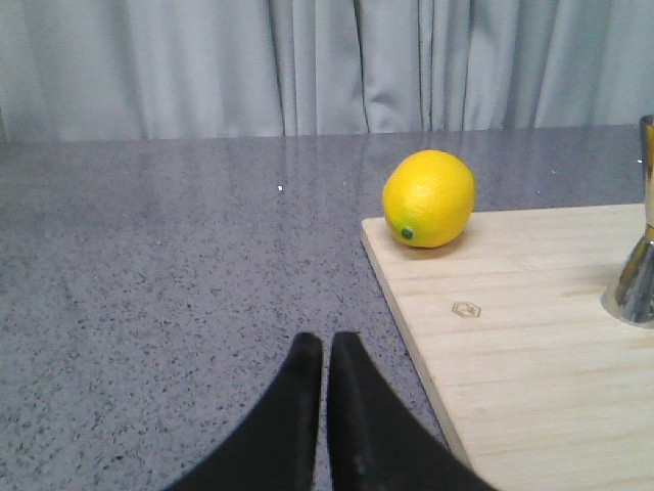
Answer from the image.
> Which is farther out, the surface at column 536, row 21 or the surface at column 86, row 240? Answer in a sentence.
From the camera's viewpoint, the farther of the surface at column 536, row 21 and the surface at column 86, row 240 is the surface at column 536, row 21.
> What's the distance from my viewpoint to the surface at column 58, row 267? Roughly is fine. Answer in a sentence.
The z-distance from the camera to the surface at column 58, row 267 is 399 millimeters.
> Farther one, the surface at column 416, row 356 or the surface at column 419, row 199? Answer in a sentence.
In this photo, of the surface at column 416, row 356 and the surface at column 419, row 199, the more distant one is the surface at column 419, row 199.
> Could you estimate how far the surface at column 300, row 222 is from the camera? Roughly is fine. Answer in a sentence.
Along the camera's viewing axis, the surface at column 300, row 222 is 474 millimeters out.
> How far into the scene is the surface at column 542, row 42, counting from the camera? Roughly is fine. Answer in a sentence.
The surface at column 542, row 42 is at a depth of 731 millimeters.
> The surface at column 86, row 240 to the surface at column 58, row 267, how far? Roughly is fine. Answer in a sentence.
The distance separating the surface at column 86, row 240 and the surface at column 58, row 267 is roughly 46 millimeters.
